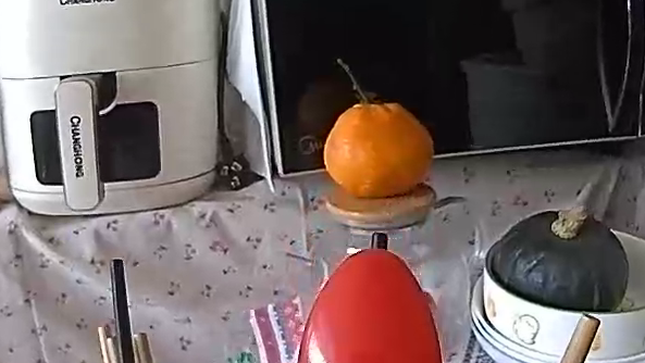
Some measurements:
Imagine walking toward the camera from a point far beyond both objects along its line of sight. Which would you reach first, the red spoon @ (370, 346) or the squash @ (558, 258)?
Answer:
the squash
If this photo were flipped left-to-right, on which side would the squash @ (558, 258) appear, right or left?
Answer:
left
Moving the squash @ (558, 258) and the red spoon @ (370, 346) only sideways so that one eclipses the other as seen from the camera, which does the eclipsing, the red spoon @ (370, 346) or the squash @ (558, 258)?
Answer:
the red spoon
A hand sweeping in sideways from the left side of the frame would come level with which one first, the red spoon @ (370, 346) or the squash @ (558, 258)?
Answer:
the red spoon
